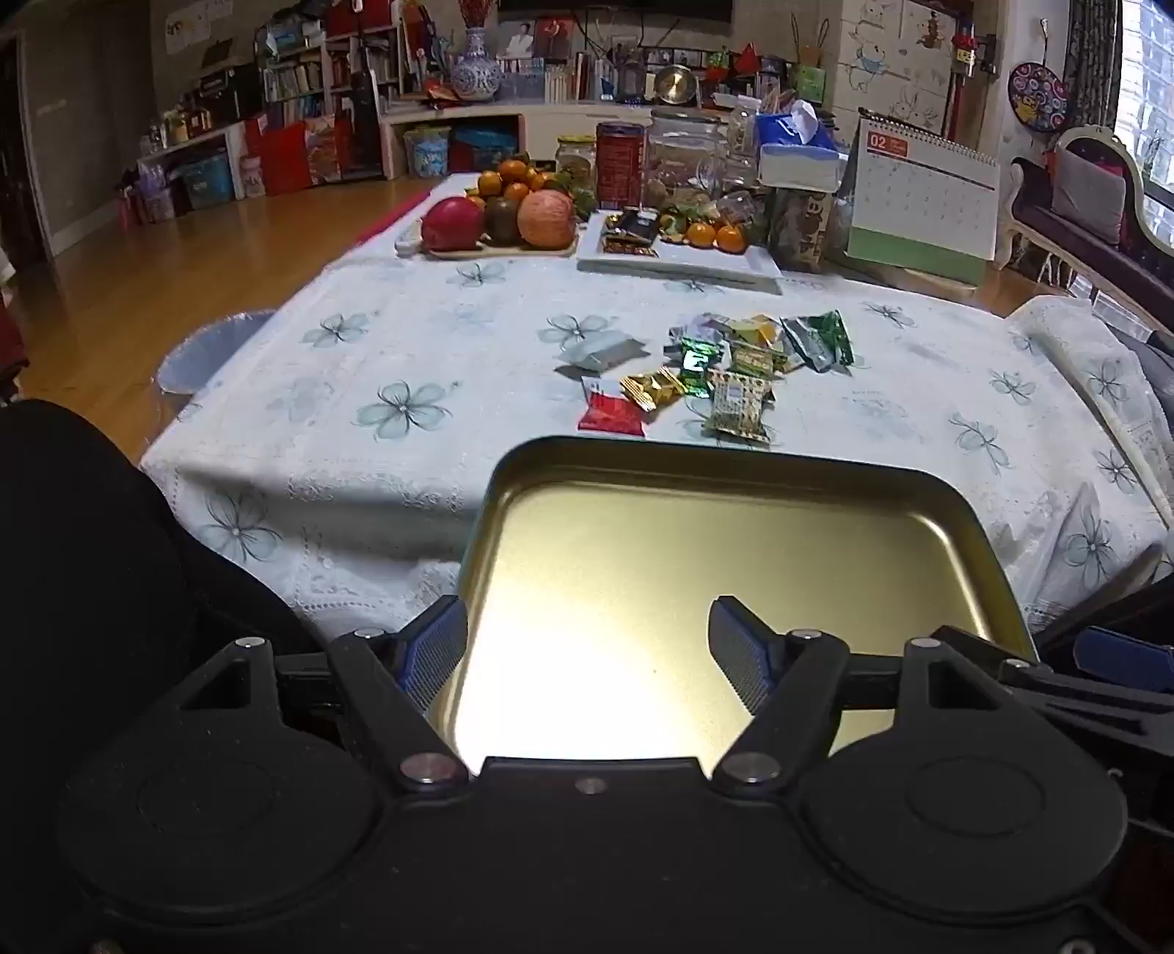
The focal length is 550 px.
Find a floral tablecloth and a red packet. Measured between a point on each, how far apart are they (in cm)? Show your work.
Floral tablecloth: pixel (367, 412), depth ~ 41.3 cm
Red packet: pixel (613, 417), depth ~ 39.9 cm
Offset across the image ~ 19.6 cm
Depth offset = 41.3 - 39.9 = 1.4 cm
Distance = sqrt(offset across the image**2 + depth offset**2) = sqrt(19.6**2 + 1.4**2) = 19.6 cm
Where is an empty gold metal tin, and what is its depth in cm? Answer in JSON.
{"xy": [734, 558], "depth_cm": 31.1}
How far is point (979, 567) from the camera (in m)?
0.28
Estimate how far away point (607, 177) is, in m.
0.76
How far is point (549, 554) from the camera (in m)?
0.31
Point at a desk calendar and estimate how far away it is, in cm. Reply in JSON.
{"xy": [925, 199], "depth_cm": 59.9}
